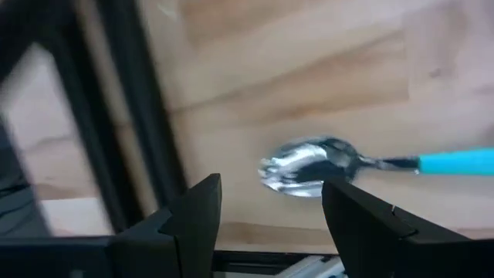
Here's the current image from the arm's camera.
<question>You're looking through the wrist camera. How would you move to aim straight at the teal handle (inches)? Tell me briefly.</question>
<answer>The move is 3.9 inches to the right and 0.1 inches up.</answer>
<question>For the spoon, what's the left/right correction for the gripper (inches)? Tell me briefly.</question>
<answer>My estimate is 1.1 inches to the right.</answer>
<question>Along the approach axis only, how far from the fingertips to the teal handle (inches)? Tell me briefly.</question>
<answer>0.7 inches ahead.</answer>
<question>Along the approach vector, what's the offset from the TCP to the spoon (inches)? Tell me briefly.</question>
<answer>The spoon is 1.6 inches ahead.</answer>
